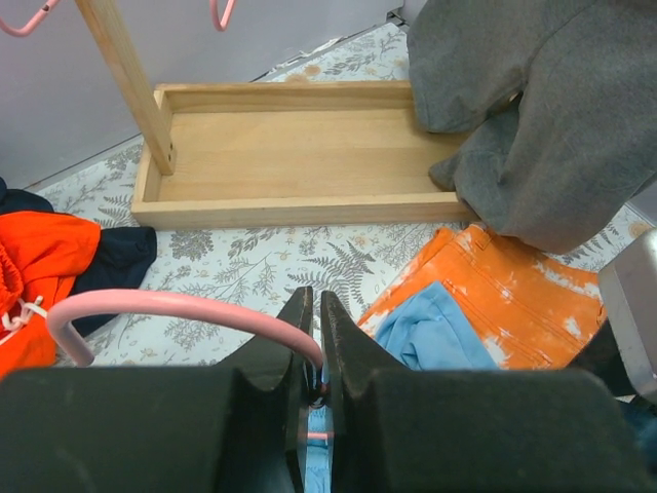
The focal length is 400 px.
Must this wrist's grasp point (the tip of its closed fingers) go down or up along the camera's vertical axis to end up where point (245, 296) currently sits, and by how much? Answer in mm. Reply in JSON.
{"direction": "down", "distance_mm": 41}

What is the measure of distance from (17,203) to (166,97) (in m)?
0.260

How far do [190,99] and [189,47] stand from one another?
76 mm

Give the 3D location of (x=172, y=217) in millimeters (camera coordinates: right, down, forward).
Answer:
(-195, -44, 530)

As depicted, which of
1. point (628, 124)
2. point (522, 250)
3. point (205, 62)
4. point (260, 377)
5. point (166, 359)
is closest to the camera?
point (260, 377)

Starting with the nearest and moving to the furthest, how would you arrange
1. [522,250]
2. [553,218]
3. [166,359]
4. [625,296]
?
[625,296] → [553,218] → [166,359] → [522,250]

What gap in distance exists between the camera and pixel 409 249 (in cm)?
55.6

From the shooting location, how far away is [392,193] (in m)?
0.592

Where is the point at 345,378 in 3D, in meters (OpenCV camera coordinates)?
(0.004, 0.023, 0.072)

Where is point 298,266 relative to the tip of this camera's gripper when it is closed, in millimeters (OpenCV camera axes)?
(-28, 4, 391)

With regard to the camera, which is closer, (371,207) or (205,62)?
(371,207)

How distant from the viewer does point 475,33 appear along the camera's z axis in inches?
21.25

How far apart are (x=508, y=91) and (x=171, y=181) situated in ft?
1.537

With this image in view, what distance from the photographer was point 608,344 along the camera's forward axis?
0.589 ft

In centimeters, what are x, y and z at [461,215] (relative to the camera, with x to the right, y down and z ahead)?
(19.6, -4.9, 55.8)

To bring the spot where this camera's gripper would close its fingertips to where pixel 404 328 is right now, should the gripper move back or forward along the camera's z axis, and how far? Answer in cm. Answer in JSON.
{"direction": "forward", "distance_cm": 30.4}

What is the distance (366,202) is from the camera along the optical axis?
527 millimetres

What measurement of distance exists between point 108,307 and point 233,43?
68.7 centimetres

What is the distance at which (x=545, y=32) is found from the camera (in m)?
0.389

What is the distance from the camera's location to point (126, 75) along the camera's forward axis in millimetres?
444

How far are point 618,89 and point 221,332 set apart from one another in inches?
18.12

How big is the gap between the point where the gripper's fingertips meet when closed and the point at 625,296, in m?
0.125

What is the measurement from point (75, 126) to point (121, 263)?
234mm

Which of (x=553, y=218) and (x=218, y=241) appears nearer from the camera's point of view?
(x=553, y=218)

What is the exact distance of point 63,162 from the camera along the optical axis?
0.609 meters

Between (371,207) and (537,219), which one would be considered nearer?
(537,219)

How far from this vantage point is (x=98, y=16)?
1.256 ft
